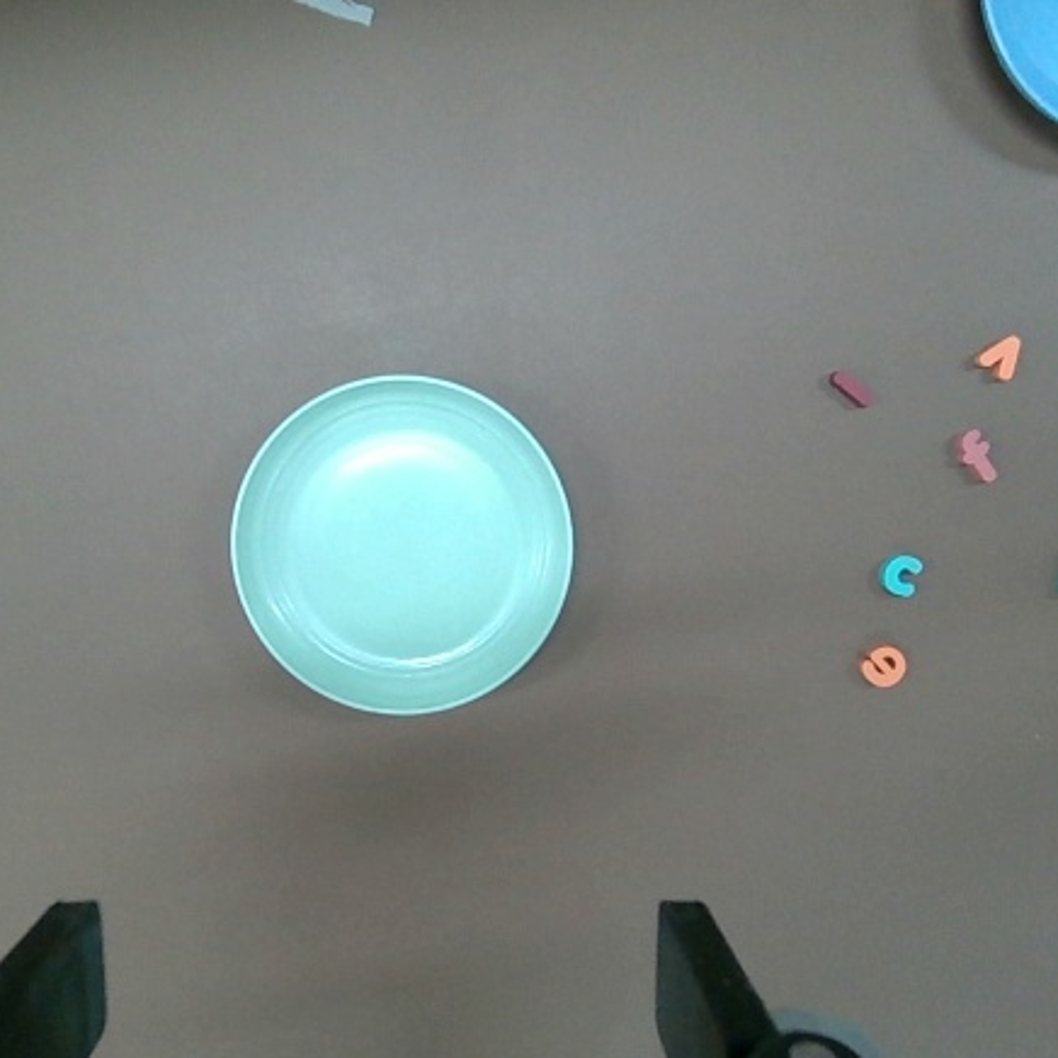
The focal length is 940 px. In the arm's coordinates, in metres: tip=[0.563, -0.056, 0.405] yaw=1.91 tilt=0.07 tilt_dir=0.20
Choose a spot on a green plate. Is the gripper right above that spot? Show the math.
Green plate: pixel (399, 537)
Going straight down, the gripper lands at: (431, 564)
Gap right in the picture ~ -0.019 m
Gap up in the picture ~ 0.016 m
Picture right, in the arm's axes = (cos(yaw), sin(yaw)) = (cos(1.91), sin(1.91)) = (-0.333, 0.943)
Picture up, in the arm's axes = (-sin(yaw), cos(yaw)) = (-0.943, -0.333)
Move = gap right * picture right + gap up * picture up = -0.019 * (-0.333, 0.943) + 0.016 * (-0.943, -0.333) = (-0.009, -0.023) m
Goal = tip + move = (0.563, -0.056) + (-0.009, -0.023) = (0.554, -0.079) m
Length of the move = sqrt((-0.009)**2 + (-0.023)**2) = 0.025 m
Lined up (within 0.02 m)? 0.025 >= 0.02, so no
